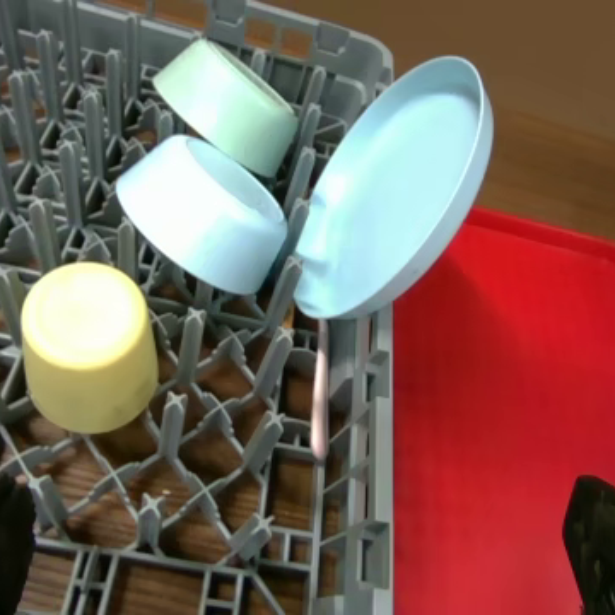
To be in line with the thin pale handle at (320,402), the fingertips should slide 0.013m to the right.
The range from the camera to the thin pale handle at (320,402) is 0.367m.
